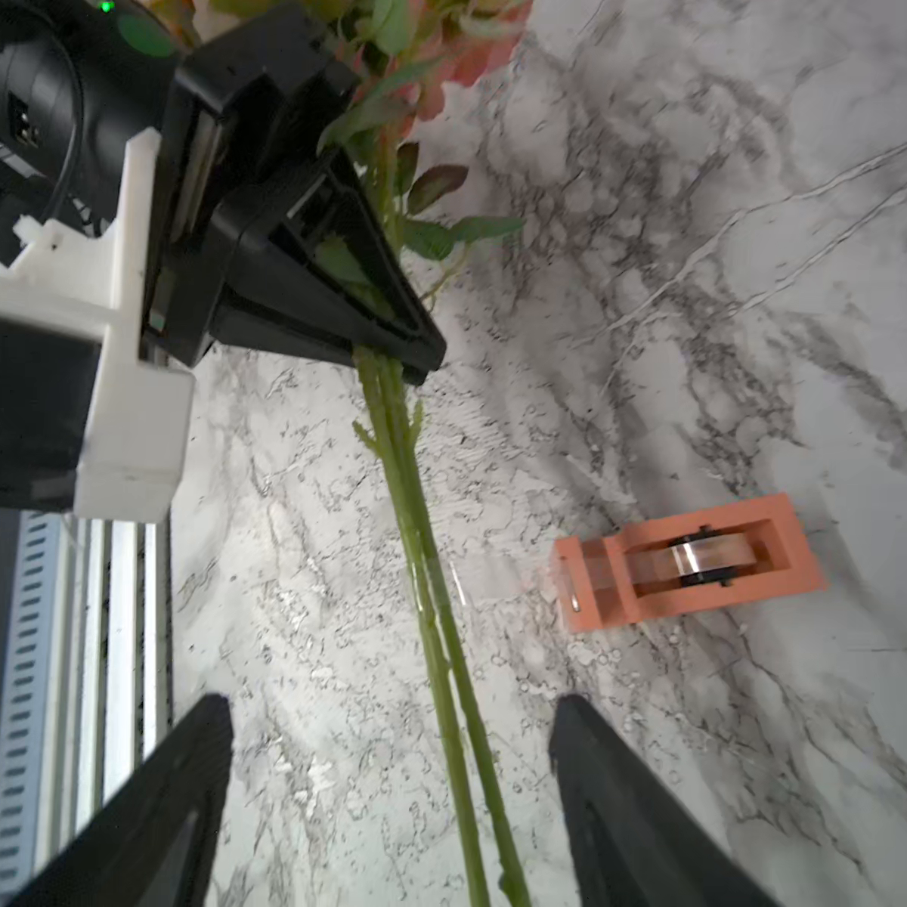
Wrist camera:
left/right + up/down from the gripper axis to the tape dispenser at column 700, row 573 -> Right: 0.148 metres / down: 0.077 metres.
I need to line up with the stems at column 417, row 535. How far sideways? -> Right: 0.006 metres.
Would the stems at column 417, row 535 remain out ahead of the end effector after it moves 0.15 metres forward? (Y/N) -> N.
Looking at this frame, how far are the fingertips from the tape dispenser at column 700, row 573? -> Approximately 0.213 metres.
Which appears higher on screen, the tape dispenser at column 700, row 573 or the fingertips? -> The tape dispenser at column 700, row 573.
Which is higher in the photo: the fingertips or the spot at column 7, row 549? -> The spot at column 7, row 549.
